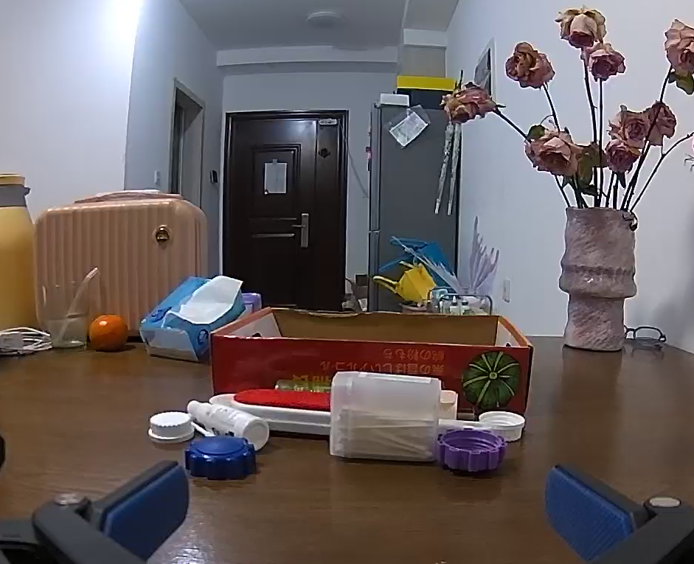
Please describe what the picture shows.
The picture shows a brown table holding a red open box, a clear plastic container, several loose caps, a tissue pack and a vase of dried roses, with a gripper at the lower edge and a dark door in the background.

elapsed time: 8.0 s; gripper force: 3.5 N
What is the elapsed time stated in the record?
8.0 s

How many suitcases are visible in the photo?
There is one suitcase visible.

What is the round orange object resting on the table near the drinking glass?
It appears to be an orange citrus fruit.

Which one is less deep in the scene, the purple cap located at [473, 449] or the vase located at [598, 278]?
The purple cap

